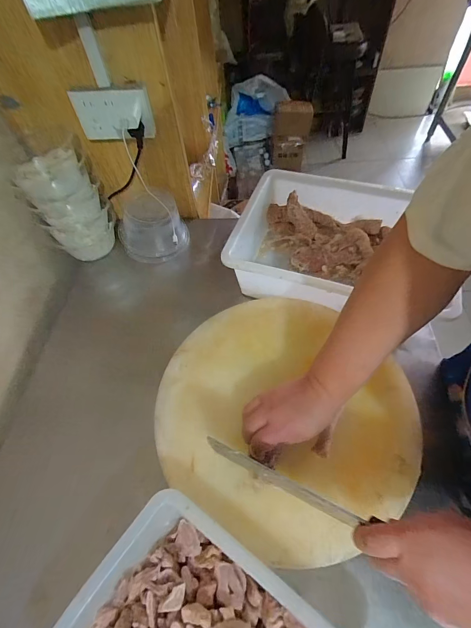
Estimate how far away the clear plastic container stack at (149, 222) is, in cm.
74.4
